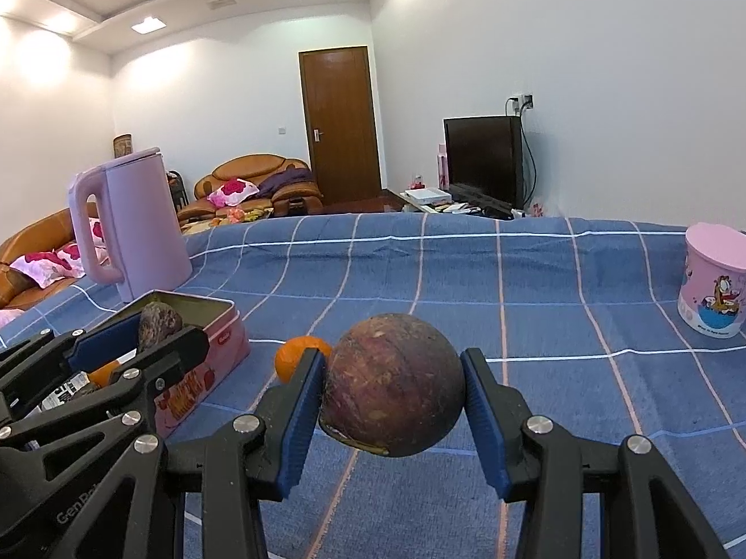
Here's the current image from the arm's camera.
**Please work out how wide the large purple-brown round fruit at column 393, row 396 is. Use cm.**
About 4.3 centimetres.

**From where this photo was taken, how far away is the lilac kettle at column 143, row 239? Use cm.**
Its depth is about 41.3 centimetres.

